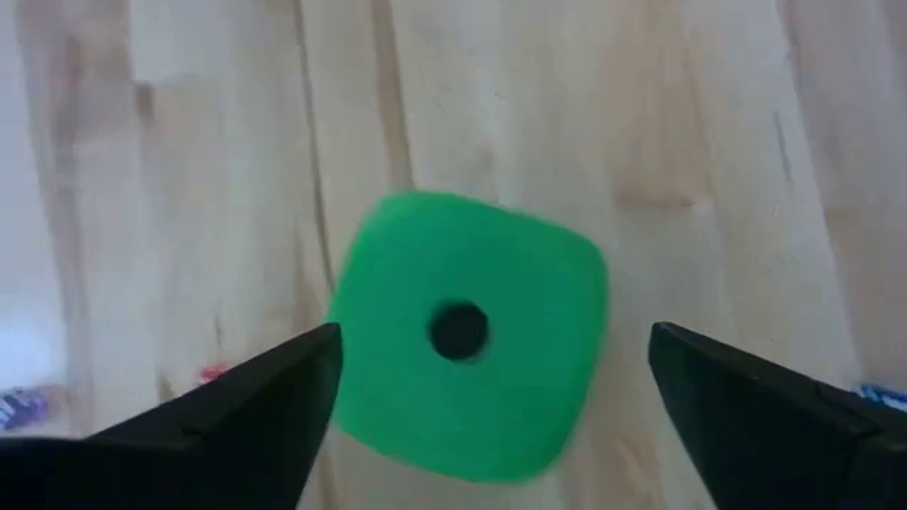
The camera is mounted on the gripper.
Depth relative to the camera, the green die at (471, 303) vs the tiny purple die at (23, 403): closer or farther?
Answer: Closer
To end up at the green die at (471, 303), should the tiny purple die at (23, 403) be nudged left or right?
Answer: Right
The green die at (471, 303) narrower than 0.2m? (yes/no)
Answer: Yes
